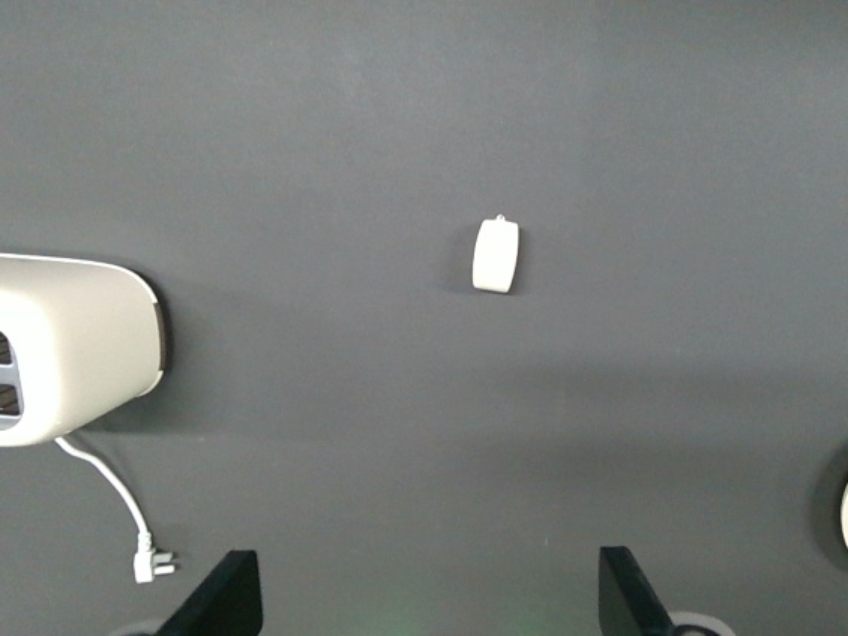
Figure out if the end effector must move up or down in its own image frame to point at the white toaster located at (66, 345). Format: JSON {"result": "up"}
How far is the white toaster located at (66, 345) laterally from where the fingertips are? Give it in cm. Format: JSON Use signs: + is right. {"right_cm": -30.1}
How far back from the lens is the white toaster located at (66, 345)? Give it in cm. Format: JSON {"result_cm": 44.6}
